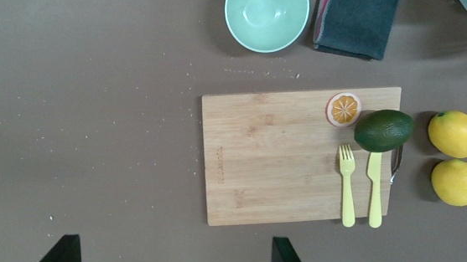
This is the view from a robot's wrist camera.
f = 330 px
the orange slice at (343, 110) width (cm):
6
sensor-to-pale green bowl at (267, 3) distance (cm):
49
